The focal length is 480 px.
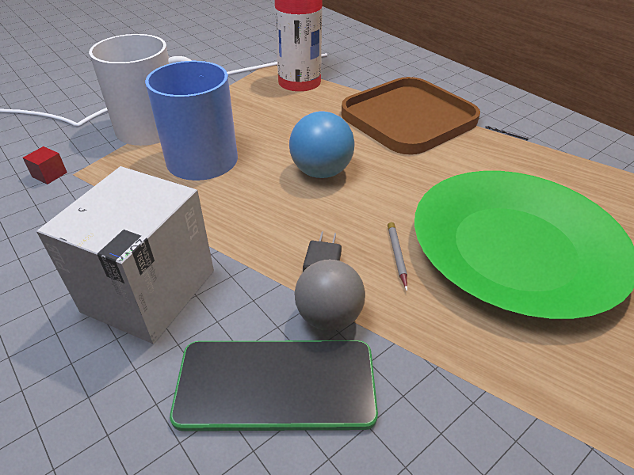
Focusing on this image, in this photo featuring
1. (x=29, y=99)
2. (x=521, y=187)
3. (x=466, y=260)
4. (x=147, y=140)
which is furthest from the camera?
(x=29, y=99)

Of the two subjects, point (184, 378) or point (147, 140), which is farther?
point (147, 140)

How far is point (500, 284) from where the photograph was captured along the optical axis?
0.424 m

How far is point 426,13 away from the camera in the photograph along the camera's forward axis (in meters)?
1.034

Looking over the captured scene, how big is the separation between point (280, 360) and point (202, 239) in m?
0.122

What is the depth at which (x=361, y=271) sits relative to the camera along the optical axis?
43.9 centimetres

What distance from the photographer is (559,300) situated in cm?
40.3

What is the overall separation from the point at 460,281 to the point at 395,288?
0.056m

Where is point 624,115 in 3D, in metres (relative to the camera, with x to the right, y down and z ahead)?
(0.526, -0.208, 0.812)

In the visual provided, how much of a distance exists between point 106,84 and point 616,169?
601 mm

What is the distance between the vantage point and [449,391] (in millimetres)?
353

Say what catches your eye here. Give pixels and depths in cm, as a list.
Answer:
- phone [275,386]: 34.6 cm
- mug [130,83]: 53.4 cm
- ball [322,144]: 49.1 cm

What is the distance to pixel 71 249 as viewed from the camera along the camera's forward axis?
0.332 metres

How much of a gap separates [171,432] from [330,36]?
0.735 metres

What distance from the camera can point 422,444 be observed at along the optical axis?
0.325 meters

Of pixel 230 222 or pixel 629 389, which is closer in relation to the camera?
pixel 629 389

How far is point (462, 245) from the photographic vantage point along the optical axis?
46.1 cm

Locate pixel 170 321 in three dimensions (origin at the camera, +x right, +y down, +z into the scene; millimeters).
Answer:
(-121, 69, 394)
